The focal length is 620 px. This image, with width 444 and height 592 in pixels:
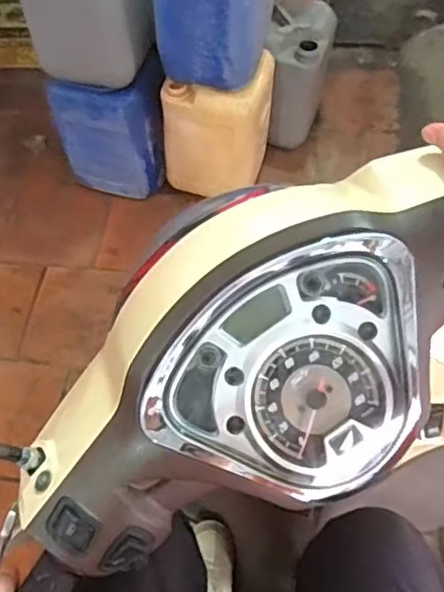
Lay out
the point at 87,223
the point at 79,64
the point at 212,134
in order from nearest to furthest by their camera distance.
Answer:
the point at 79,64 → the point at 212,134 → the point at 87,223

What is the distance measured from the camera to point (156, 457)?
0.42 meters

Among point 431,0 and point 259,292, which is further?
point 431,0

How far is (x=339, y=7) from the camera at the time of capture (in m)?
2.27

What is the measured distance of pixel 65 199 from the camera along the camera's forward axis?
1875 millimetres

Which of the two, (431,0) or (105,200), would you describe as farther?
(431,0)

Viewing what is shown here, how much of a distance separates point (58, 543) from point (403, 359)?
10.04 inches

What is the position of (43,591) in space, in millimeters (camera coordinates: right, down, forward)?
(-123, 204, 425)

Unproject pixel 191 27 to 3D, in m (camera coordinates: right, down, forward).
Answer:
(-0.068, -0.593, 1.350)

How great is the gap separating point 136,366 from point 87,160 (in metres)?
1.41

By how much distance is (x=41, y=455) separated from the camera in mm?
435

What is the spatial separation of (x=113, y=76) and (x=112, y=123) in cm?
15.2

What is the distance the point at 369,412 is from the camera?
0.43 m

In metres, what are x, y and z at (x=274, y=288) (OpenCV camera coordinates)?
(0.035, -0.005, 0.419)

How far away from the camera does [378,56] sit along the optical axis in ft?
7.82

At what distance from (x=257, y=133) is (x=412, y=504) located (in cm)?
114.2

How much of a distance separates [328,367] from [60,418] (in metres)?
0.20

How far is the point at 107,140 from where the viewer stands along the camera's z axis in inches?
65.02

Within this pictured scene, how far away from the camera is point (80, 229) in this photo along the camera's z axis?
187.5cm

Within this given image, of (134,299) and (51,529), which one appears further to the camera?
(134,299)

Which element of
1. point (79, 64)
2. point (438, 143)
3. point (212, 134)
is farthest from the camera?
point (212, 134)

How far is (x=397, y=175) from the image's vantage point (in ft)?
1.46

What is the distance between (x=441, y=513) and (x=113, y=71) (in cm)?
119.5
